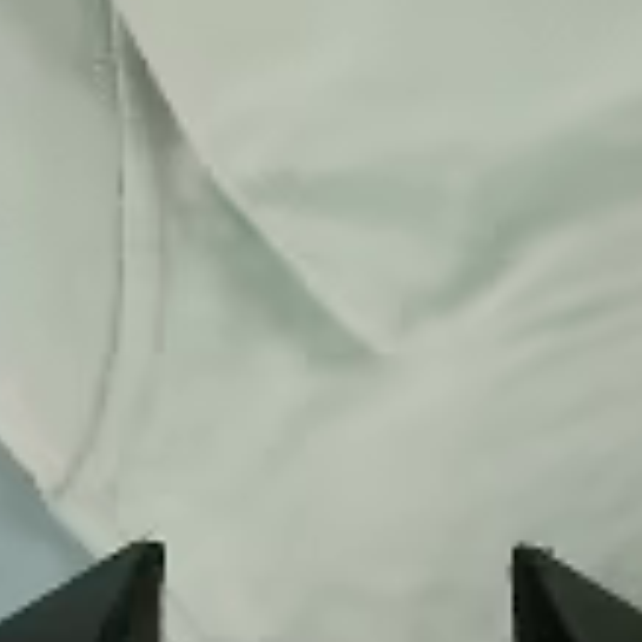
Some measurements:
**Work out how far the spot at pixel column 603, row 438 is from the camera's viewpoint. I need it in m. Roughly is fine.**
~0.30 metres

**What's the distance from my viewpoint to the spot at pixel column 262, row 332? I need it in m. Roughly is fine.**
~0.26 metres

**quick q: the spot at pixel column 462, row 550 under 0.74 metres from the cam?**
yes

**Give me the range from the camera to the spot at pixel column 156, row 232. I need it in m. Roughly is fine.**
~0.25 metres

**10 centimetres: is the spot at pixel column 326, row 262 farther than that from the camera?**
yes

